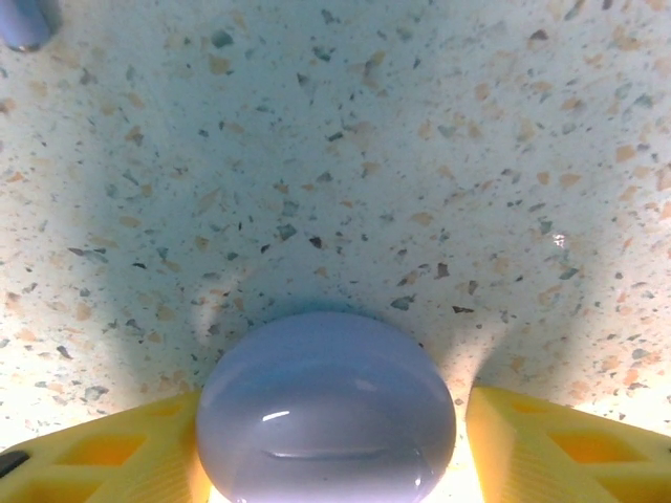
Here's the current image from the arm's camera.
Taking the purple case at x=326, y=410 as the reference, the spot at pixel x=578, y=402 is farther away by 25 millimetres.
From the lens, the spot at pixel x=37, y=341 is about 85 millimetres away.
The distance separating the purple case at x=326, y=410 and the spot at pixel x=578, y=402 is roughly 62 millimetres.
The spot at pixel x=618, y=287 lies at a distance from the spot at pixel x=37, y=341 of about 118 millimetres.
